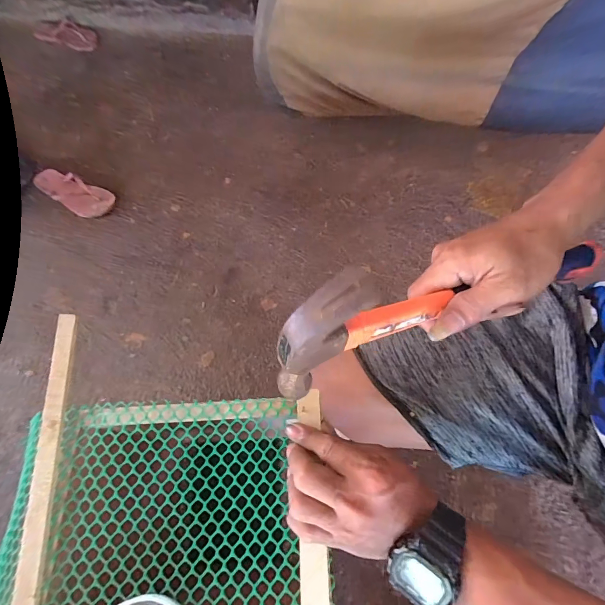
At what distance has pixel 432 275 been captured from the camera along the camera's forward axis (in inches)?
11.81

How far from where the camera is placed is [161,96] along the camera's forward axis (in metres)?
1.088

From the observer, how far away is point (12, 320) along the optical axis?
79.3 cm

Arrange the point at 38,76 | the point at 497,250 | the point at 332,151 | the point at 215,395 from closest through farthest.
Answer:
1. the point at 497,250
2. the point at 215,395
3. the point at 332,151
4. the point at 38,76

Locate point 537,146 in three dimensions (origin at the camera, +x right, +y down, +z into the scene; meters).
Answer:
(0.623, -0.413, 0.945)

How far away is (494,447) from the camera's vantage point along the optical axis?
39.4cm

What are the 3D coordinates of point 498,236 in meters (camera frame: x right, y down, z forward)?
(0.156, -0.053, 0.285)

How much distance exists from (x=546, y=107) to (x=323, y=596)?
872 millimetres

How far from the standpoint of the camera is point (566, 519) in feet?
2.023

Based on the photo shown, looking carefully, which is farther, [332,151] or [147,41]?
[147,41]

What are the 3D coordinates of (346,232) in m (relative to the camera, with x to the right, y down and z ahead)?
(0.108, -0.171, 0.869)

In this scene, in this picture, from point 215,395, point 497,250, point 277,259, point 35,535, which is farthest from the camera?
point 277,259

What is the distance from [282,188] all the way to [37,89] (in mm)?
854

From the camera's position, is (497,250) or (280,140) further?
(280,140)

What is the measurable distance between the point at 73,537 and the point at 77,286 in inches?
25.65

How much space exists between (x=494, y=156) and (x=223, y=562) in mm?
1071

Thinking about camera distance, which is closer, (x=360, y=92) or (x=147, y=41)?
(x=360, y=92)

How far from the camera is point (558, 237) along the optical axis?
274 millimetres

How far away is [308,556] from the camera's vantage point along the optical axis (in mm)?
305

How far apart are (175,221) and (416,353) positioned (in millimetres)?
714

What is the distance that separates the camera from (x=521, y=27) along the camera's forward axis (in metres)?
0.547

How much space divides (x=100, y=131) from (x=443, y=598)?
1259 millimetres

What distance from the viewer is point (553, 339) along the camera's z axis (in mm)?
399
